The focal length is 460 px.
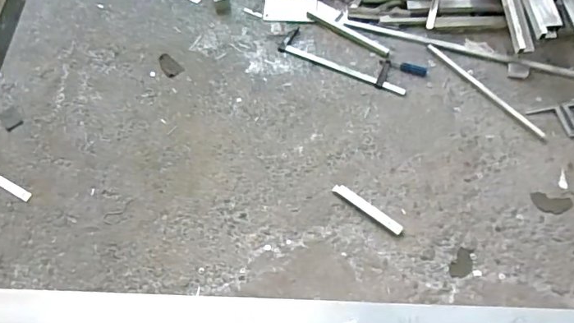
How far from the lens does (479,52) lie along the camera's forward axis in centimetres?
178.1

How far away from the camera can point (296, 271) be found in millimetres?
1331

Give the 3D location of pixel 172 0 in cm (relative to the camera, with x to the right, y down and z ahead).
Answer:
(-48.5, -67.7, 191.6)

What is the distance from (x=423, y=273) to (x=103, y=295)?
2.927ft

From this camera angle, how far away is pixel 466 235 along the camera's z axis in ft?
4.571

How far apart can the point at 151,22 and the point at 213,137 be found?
65.7 cm

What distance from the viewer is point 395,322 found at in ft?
2.580

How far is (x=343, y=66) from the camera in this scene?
1.737 m

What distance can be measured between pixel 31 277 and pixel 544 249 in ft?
4.892

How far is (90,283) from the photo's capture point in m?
1.274

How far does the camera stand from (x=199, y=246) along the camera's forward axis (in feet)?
4.432

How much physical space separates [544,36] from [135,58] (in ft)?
4.696

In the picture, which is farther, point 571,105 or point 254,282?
point 571,105

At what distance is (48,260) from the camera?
1313mm

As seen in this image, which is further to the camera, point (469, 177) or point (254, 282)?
point (469, 177)

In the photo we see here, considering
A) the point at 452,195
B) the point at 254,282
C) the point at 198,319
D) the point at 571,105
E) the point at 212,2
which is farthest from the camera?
the point at 212,2

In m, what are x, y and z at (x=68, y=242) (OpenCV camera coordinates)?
(-0.676, 0.248, 1.346)

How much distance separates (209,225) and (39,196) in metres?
0.575

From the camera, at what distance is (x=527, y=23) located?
68.28 inches

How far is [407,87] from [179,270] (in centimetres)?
99.9

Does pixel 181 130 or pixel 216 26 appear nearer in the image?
pixel 181 130

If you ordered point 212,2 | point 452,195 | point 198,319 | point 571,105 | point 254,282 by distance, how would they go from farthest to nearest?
point 212,2
point 571,105
point 452,195
point 254,282
point 198,319

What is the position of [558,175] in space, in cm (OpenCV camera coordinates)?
(82.9, 4.6, 152.7)
